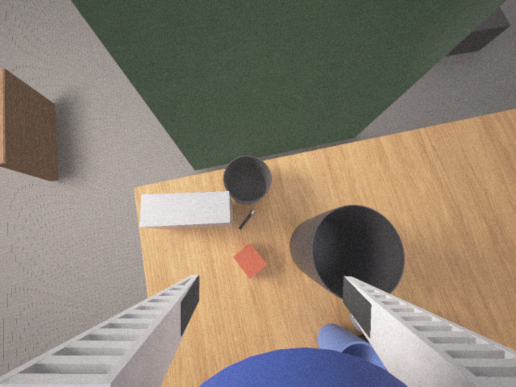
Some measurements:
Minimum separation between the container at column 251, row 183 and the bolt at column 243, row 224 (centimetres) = 1
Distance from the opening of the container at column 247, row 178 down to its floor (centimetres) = 5
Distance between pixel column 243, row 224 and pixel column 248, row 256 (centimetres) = 6
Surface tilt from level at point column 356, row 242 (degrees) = 87
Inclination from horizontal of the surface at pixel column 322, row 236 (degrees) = 0
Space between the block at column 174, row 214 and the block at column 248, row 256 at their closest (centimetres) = 5
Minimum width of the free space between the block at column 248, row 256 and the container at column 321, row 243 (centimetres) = 5
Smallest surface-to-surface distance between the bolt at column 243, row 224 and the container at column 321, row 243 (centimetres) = 8
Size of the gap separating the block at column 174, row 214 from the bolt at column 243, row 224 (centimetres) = 1
